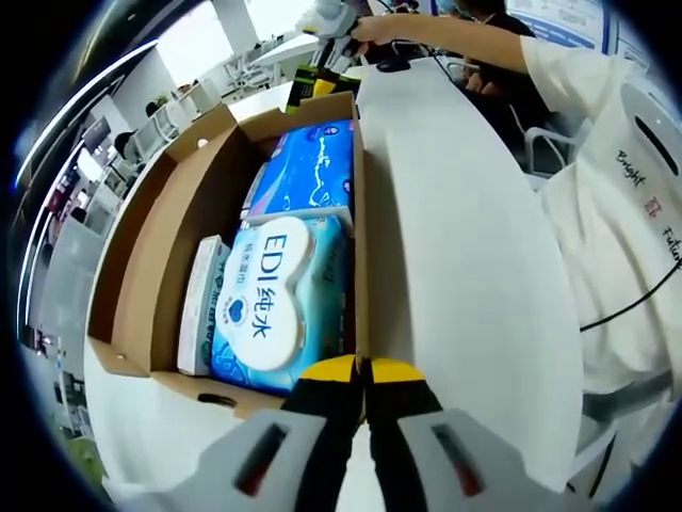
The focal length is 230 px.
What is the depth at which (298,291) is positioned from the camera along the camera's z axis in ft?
0.458

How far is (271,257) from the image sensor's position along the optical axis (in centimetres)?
14.9

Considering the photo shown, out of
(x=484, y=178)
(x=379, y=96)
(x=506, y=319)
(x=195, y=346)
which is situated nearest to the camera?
(x=195, y=346)

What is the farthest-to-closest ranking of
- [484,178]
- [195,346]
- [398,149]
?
[398,149], [484,178], [195,346]

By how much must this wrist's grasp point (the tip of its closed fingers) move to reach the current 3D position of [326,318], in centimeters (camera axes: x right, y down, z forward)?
(-1.7, -1.2, 2.0)

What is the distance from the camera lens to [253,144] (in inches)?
9.66

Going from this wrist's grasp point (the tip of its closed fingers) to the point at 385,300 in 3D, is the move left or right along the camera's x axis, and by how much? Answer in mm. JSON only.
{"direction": "right", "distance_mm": 27}

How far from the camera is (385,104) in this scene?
0.338m

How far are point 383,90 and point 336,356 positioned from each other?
0.484 metres

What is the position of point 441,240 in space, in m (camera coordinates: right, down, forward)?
(0.081, -0.019, 0.204)

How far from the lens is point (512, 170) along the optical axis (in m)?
0.230

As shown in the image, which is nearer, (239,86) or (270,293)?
(270,293)

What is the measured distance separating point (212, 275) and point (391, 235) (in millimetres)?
166

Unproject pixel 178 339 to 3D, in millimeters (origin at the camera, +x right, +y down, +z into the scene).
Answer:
(-144, 64, 131)

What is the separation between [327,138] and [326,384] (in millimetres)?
220

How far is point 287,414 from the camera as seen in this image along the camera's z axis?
0.064 meters

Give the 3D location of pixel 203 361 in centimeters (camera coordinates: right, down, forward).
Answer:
(-11.6, 7.6, 12.8)

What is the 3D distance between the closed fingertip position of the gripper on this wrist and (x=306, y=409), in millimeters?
59

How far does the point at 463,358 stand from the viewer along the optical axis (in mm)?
156

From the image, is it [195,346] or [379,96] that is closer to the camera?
[195,346]

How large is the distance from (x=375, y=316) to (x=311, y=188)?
0.395 feet

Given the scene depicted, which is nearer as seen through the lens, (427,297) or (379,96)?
(427,297)

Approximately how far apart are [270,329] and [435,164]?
9.88 inches

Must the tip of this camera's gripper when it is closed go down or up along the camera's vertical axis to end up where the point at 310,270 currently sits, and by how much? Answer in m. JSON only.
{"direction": "up", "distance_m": 0.044}

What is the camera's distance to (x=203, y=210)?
0.177 m

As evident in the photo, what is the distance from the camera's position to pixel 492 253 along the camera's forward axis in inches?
7.45

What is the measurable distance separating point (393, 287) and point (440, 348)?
66 mm
